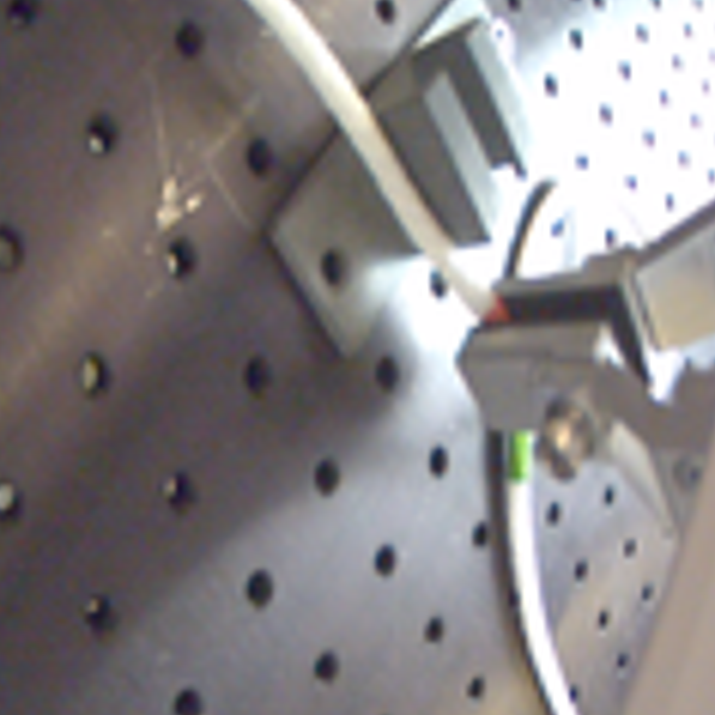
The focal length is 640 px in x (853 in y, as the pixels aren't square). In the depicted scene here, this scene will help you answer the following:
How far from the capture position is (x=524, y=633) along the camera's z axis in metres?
0.187

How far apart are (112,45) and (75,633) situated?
0.279 ft

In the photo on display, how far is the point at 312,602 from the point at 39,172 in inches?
3.54

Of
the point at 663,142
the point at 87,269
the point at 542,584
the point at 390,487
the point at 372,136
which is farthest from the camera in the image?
the point at 663,142

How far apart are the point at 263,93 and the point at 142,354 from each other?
49 mm

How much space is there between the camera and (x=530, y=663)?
0.620 feet

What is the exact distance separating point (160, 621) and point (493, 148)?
0.106 meters

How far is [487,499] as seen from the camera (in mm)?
175

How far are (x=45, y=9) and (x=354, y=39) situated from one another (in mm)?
72

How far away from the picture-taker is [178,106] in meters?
0.120

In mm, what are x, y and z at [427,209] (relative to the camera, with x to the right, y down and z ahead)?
(15, -25, 139)

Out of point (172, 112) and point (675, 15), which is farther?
point (675, 15)

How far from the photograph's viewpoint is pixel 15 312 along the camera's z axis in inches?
4.02

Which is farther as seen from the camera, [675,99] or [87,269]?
[675,99]

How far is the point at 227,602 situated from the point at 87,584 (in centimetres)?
3.0

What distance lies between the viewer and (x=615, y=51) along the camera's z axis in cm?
21.5

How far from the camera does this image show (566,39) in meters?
0.196

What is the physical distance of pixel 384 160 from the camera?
0.132m

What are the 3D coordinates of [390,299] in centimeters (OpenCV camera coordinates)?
(0.8, -1.0, 15.2)

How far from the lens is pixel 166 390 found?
0.120 metres

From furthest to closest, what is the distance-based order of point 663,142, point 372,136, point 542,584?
point 663,142, point 542,584, point 372,136

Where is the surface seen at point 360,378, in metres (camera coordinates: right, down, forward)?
(0.001, 0.004, 0.148)

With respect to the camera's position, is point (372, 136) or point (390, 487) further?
point (390, 487)
